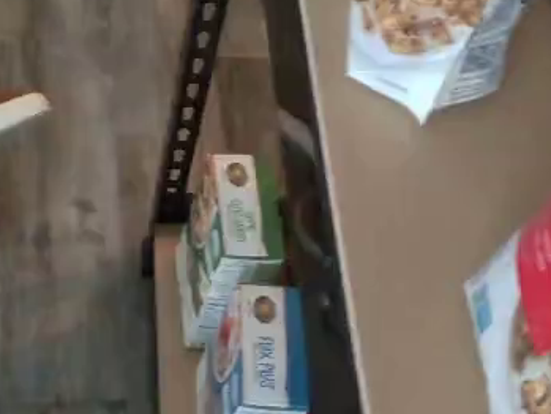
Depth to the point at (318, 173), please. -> approximately 434 millimeters
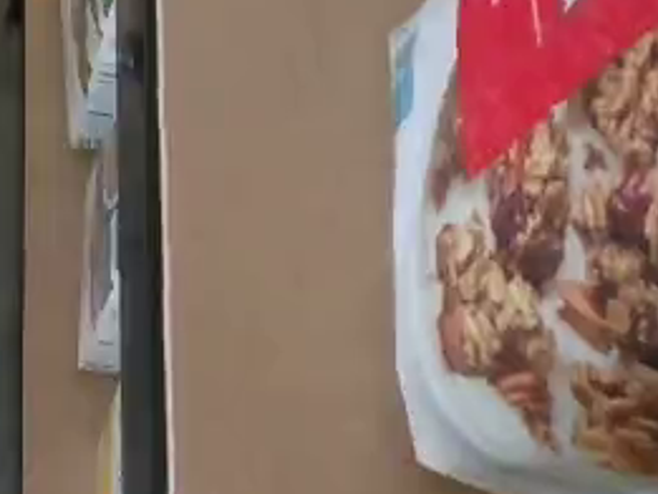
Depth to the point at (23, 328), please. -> approximately 975 millimeters
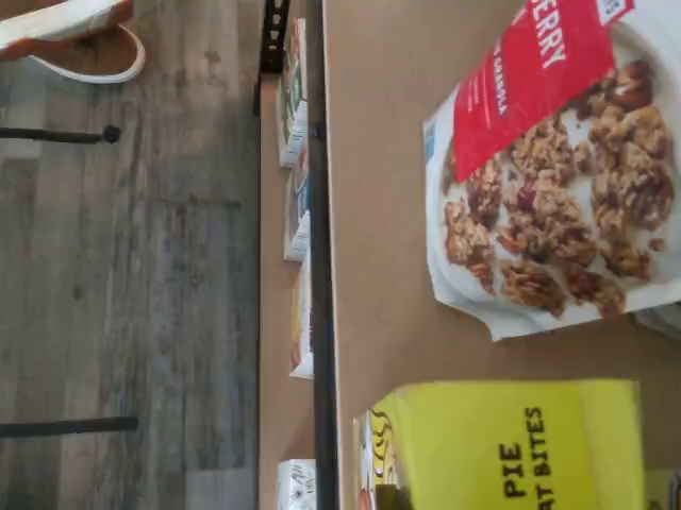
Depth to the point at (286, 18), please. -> approximately 963 millimeters
